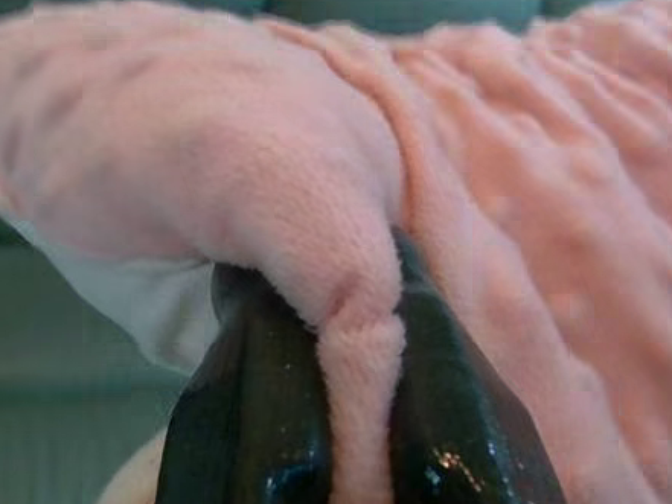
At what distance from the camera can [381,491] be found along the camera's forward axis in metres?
0.064

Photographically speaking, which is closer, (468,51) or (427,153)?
(427,153)

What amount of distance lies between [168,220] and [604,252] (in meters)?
0.082

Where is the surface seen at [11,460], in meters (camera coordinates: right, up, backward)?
(-0.282, -0.182, -0.526)

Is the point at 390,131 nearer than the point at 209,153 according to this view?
No

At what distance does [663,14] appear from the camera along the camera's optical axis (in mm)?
173

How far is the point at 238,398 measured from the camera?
0.205ft

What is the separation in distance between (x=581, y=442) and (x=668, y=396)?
0.084 feet

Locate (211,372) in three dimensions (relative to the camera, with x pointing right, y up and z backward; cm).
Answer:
(-1.3, -1.3, -6.6)

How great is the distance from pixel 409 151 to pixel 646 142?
64mm

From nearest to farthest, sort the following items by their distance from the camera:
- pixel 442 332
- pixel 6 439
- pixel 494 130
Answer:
pixel 442 332, pixel 494 130, pixel 6 439

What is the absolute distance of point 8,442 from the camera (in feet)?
1.762

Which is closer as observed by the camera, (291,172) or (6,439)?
(291,172)

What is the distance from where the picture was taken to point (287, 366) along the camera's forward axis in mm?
65

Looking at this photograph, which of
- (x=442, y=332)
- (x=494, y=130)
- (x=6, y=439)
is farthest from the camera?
(x=6, y=439)

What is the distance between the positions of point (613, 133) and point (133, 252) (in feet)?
0.360

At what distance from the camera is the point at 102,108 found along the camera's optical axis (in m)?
0.100

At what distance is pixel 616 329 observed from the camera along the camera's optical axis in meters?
0.117

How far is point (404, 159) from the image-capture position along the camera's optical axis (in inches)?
4.50

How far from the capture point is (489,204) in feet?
0.406

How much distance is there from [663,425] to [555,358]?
0.025 metres

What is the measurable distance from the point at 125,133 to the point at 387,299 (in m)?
0.050

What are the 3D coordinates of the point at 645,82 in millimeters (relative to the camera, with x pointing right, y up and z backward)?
(76, 42, -158)
